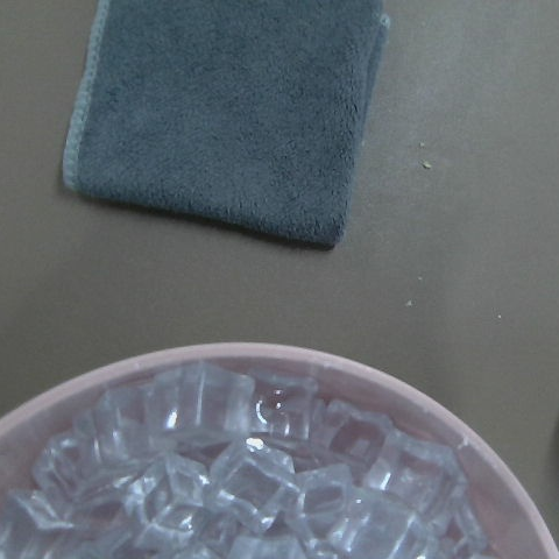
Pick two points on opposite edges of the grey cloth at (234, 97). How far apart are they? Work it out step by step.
True span ≈ 12.3 cm
Opposite edges: (86, 66), (363, 125)
Span in the image = √((363 - 86)² + (125 - 66)²) = 283 px
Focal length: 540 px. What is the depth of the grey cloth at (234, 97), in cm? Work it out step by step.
Distance from the camera = focal length · true span / span in the image = 540 · 12.3 / 283 = 23.5 cm
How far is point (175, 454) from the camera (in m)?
0.179
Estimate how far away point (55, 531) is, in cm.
17.6
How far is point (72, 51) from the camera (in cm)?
23.8
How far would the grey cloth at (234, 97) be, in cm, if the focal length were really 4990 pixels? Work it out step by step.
Distance from the camera = focal length · true span / span in the image = 4990 · 12.3 / 283 = 216.9 cm
